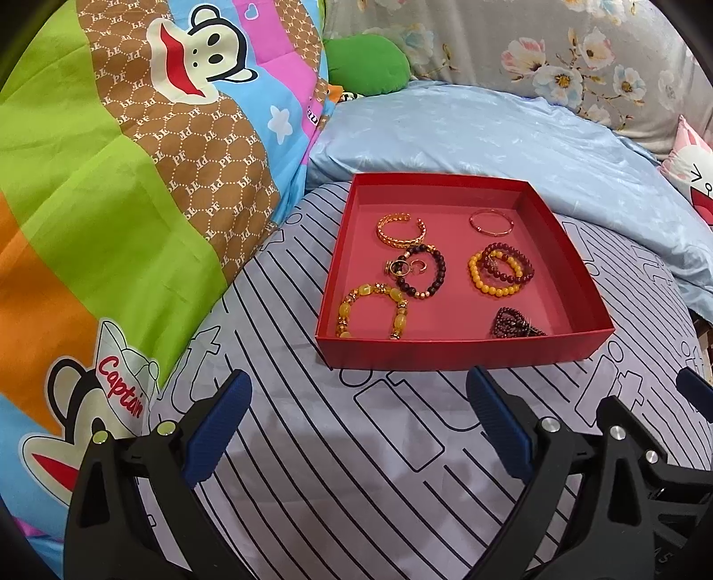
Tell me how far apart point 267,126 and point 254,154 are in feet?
0.19

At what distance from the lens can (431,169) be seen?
36.9cm

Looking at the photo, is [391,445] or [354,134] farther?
[354,134]

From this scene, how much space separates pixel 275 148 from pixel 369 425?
0.37 m

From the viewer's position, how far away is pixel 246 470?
6.41 inches

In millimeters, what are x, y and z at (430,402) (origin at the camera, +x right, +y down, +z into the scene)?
(56, 84, 189)

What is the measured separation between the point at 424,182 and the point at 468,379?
0.28m

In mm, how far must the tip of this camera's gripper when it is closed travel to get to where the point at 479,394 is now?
61

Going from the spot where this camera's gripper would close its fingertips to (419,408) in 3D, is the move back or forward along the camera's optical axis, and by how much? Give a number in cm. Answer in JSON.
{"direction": "forward", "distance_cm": 5.7}

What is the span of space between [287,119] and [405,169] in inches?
7.91

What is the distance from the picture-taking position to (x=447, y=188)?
1.077ft

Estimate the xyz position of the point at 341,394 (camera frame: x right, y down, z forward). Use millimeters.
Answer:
(-11, 80, 201)

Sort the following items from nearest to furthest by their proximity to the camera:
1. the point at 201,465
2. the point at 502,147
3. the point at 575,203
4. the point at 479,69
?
1. the point at 201,465
2. the point at 575,203
3. the point at 502,147
4. the point at 479,69

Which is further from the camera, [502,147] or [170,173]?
[502,147]

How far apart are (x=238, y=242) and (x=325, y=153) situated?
0.23 m

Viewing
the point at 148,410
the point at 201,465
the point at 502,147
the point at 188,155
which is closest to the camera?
the point at 201,465

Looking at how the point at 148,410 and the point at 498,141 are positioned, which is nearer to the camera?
the point at 148,410

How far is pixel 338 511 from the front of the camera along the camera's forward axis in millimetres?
142

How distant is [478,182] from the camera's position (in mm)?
313

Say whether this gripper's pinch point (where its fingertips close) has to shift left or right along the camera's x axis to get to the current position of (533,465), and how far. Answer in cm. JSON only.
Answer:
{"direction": "right", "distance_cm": 5.0}

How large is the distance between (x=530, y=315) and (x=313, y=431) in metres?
0.22

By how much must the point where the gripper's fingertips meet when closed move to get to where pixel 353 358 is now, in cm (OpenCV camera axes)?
(-0.2, 1.5, 6.5)

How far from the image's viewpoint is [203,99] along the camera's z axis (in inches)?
9.41

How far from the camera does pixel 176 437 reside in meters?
0.06

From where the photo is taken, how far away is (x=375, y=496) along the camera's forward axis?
148mm

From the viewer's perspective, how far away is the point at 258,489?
6.04 inches

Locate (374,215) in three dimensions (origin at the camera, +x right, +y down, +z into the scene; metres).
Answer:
(0.024, -0.096, 0.343)
